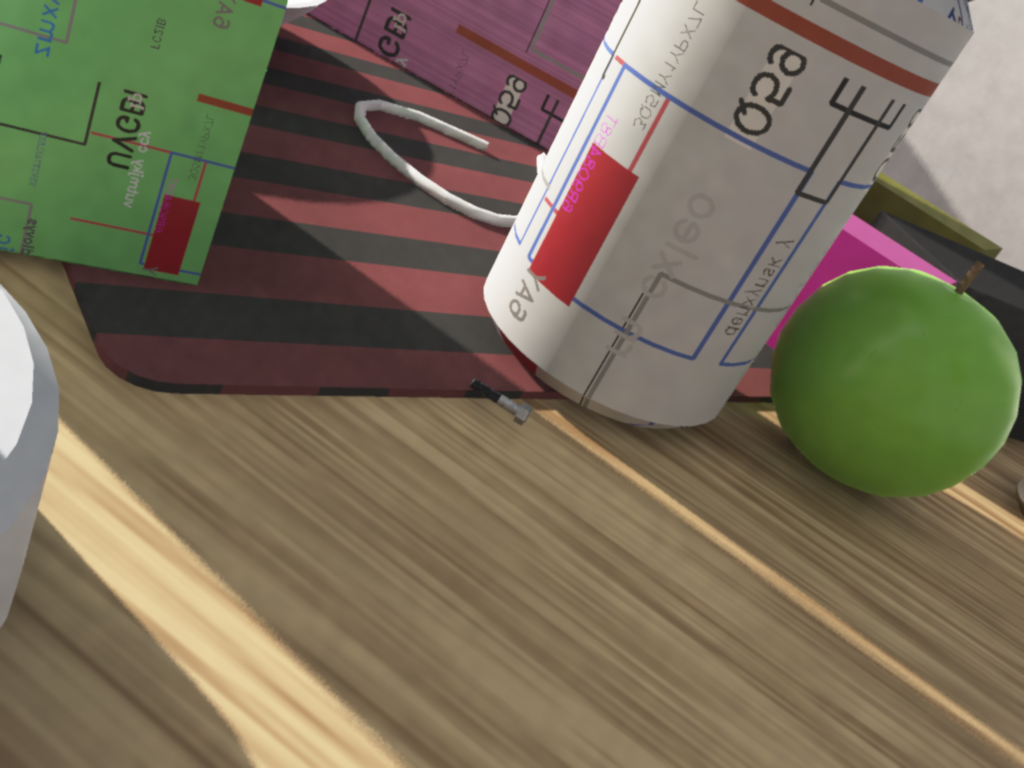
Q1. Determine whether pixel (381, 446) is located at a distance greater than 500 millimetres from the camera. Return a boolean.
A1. false

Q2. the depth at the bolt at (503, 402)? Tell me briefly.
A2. 244 millimetres or so.

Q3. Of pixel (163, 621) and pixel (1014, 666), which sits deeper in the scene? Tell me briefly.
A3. Farther: pixel (1014, 666)

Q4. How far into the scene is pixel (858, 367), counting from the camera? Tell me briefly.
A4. 270 millimetres from the camera.

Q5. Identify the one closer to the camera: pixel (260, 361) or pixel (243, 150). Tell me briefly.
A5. It's pixel (260, 361).

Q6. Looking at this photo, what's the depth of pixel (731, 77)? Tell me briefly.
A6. About 219 millimetres.

